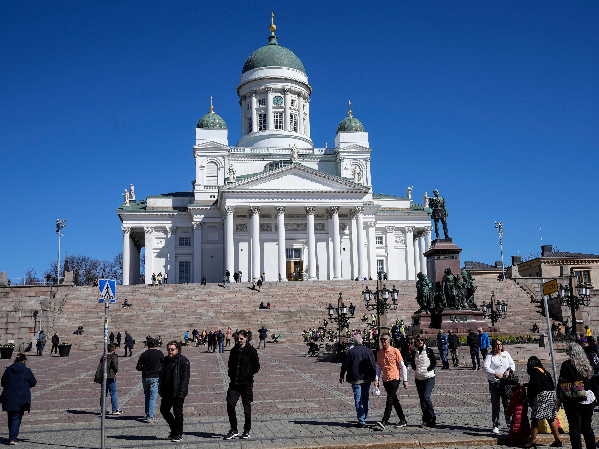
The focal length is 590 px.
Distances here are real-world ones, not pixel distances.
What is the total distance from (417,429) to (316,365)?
13.3 meters

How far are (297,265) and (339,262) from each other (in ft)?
17.5

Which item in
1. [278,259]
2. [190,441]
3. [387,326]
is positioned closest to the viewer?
[190,441]

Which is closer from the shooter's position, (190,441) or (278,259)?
(190,441)

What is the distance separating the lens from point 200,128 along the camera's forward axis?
6926 centimetres

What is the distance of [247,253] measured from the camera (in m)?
61.5

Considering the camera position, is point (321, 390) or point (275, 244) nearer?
point (321, 390)

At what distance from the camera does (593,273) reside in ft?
233

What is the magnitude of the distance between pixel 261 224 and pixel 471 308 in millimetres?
41091

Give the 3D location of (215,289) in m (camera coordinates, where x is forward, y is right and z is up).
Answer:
(48.80, -6.93, -5.39)

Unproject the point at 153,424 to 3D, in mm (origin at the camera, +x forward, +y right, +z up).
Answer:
(11464, -2844, -3885)

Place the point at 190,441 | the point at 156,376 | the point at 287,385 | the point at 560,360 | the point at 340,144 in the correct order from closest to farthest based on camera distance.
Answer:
1. the point at 190,441
2. the point at 156,376
3. the point at 287,385
4. the point at 560,360
5. the point at 340,144

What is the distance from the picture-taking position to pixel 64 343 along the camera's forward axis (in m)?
33.3

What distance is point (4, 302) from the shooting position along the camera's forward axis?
4060 centimetres

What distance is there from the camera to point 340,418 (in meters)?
11.5

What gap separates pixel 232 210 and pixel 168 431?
48337mm

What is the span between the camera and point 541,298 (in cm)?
4463

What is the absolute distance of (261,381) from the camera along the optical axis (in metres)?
17.8

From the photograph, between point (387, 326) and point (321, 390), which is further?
point (387, 326)

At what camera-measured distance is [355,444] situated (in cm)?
911

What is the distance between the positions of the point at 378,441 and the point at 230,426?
110 inches

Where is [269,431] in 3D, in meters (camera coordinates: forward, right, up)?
(10.32, -0.52, -3.63)

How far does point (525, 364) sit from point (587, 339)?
8596 mm
